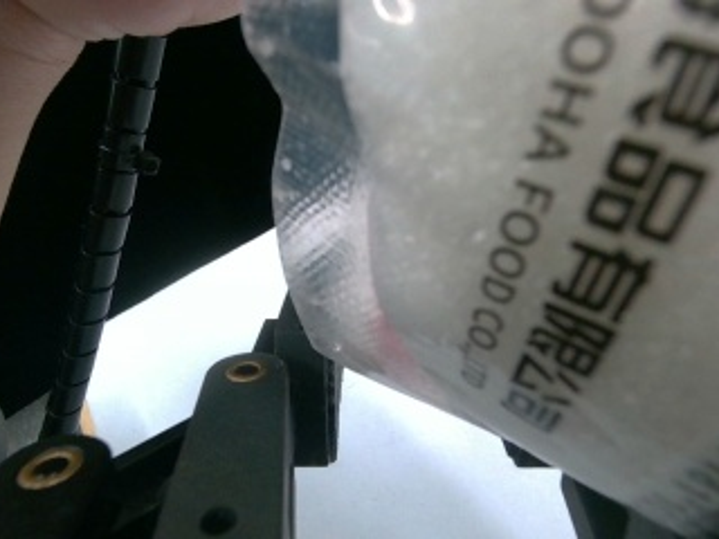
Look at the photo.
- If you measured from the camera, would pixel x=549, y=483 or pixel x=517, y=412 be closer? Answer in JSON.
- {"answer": "pixel x=517, y=412"}
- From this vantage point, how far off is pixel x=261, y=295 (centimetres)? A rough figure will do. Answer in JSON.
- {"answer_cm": 35}
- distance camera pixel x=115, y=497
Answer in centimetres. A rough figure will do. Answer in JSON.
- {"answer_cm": 7}
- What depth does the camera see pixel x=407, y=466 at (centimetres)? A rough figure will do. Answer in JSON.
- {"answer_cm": 23}
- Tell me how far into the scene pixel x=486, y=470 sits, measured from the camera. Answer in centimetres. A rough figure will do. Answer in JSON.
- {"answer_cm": 22}
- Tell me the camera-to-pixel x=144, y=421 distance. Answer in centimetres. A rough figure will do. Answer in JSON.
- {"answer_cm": 30}
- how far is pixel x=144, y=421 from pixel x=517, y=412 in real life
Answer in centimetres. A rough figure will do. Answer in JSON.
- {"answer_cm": 29}
